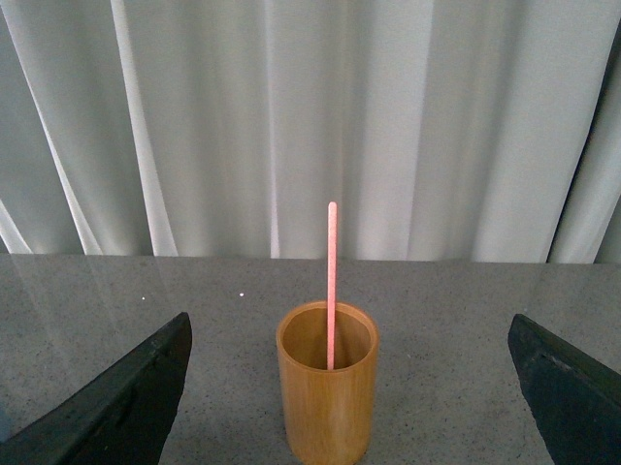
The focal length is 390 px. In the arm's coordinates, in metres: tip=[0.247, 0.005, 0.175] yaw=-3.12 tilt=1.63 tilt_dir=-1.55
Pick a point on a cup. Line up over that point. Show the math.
Cup: pixel (326, 404)
Where the gripper would land: below the picture
Gap right in the picture ≈ -0.001 m
Gap up in the picture ≈ 0.127 m
Picture right, in the arm's axes = (cos(yaw), sin(yaw)) = (cos(-3.12), sin(-3.12)) = (-1.000, -0.022)
Picture up, in the arm's axes = (-sin(yaw), cos(yaw)) = (0.022, -1.000)
Move = gap right · picture right + gap up · picture up = -0.001 · (-1.000, -0.022) + 0.127 · (0.022, -1.000) = (0.004, -0.127) m
Target = tip + move = (0.247, 0.005) + (0.004, -0.127) = (0.251, -0.122) m
Length of the move = √(0.004² + (-0.127)²) = 0.127 m
Already lined up (within 0.02 m)? 0.127 ≥ 0.02, so no
